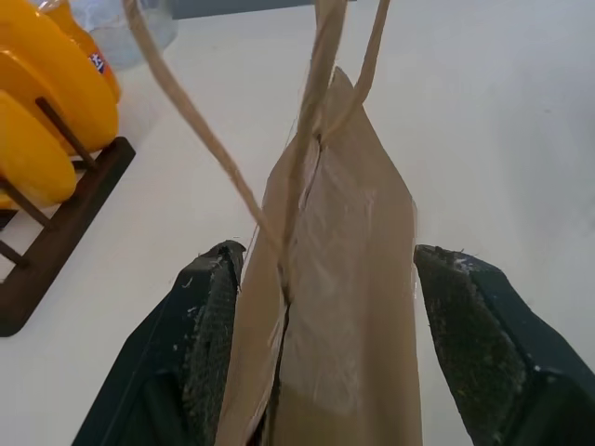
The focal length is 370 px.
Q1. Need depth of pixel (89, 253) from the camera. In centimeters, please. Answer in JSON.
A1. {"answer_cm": 30.9}

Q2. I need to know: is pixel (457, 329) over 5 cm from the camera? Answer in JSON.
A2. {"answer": true}

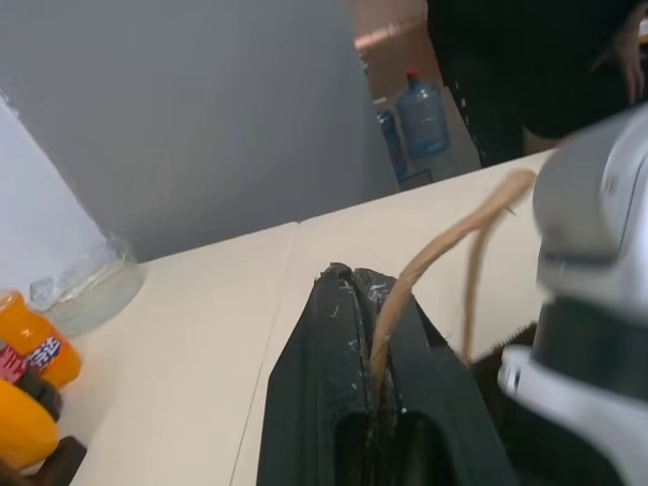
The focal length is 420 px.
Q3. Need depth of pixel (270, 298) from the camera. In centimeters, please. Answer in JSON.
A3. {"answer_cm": 48.5}

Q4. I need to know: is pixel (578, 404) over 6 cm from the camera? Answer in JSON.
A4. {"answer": true}

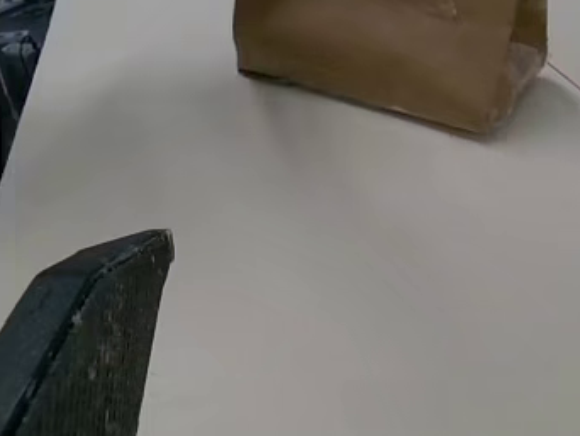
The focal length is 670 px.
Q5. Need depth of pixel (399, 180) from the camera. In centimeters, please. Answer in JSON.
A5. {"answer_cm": 37.1}

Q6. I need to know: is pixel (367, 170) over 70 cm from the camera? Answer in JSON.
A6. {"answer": false}

